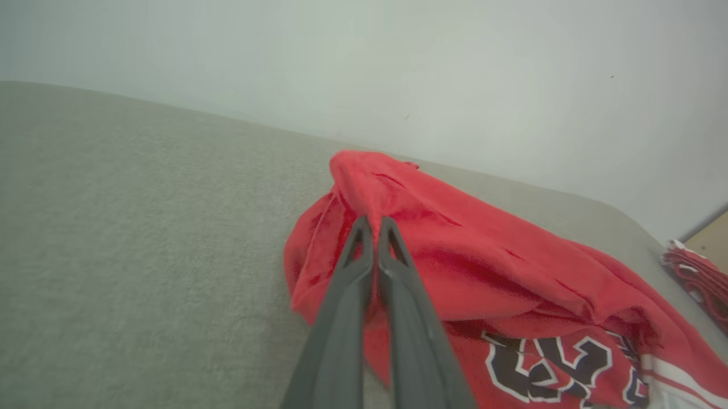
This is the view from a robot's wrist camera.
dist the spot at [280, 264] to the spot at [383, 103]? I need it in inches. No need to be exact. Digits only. 16
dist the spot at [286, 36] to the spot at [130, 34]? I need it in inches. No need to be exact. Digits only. 9
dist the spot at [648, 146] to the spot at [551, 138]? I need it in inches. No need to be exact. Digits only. 12
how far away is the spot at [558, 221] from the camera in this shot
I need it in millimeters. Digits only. 376
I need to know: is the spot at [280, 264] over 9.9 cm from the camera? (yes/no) yes
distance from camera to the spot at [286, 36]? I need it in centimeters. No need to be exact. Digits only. 41
